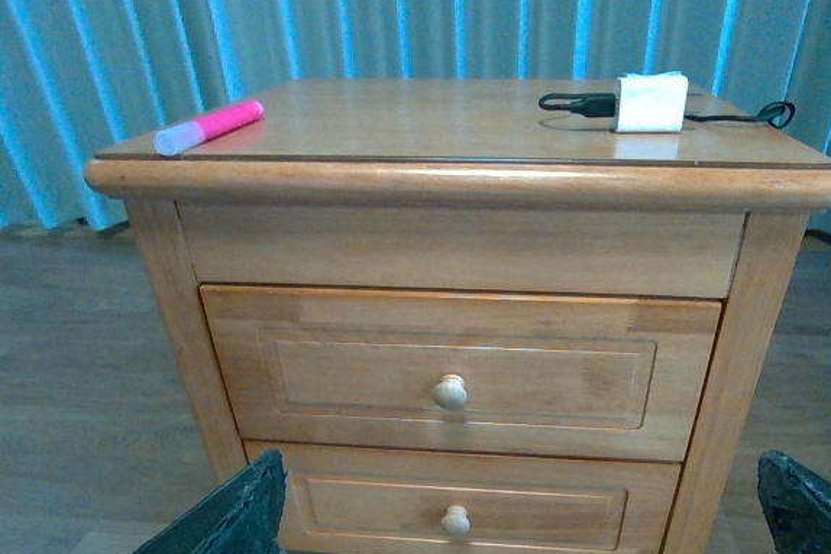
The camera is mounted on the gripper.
Operator: what in-plane offset gets the end effector aligned with the white charger block in the wrist cam view
(in centimetres)
Robot: Right by 12 centimetres; up by 1 centimetre.
Operator: Which way to the pink marker from the tool tip, left or right?
Robot: Left.
Operator: Is the drawer at pixel <547, 375> positioned to the left or right of the gripper in this frame?
Robot: Right.
Operator: How far are the gripper fingertips from the round knob at pixel <449, 392> (centimetres)?
Robot: 33 centimetres.
Operator: How far is the white charger block in front of your fingers, counting only the direction they point (centimetres)?
Robot: 36 centimetres.
